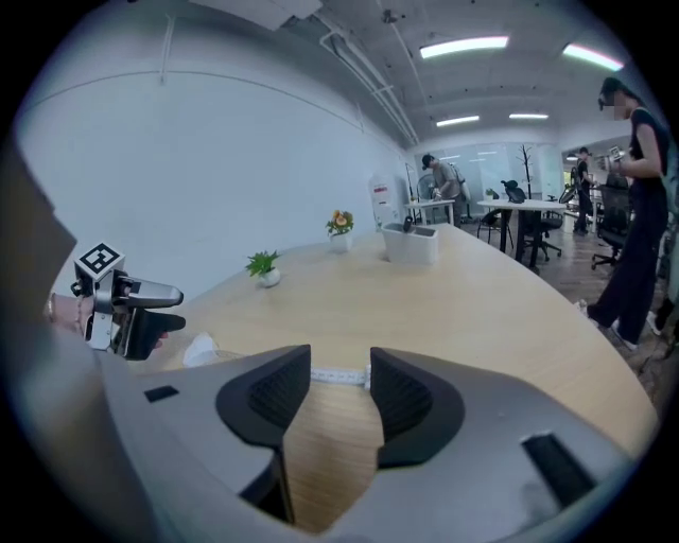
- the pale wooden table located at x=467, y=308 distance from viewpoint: 7.0 inches
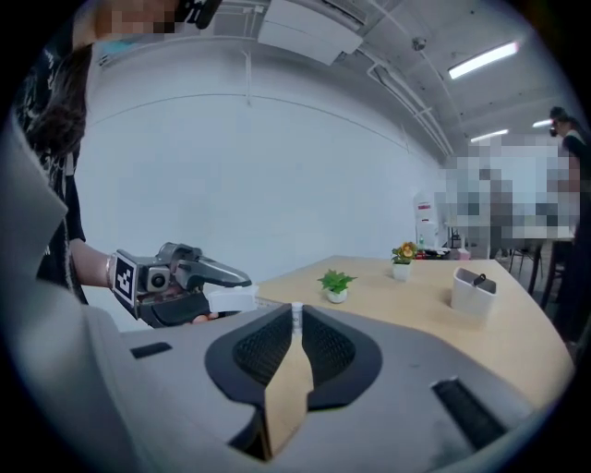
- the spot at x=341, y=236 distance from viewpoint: 46.0 inches
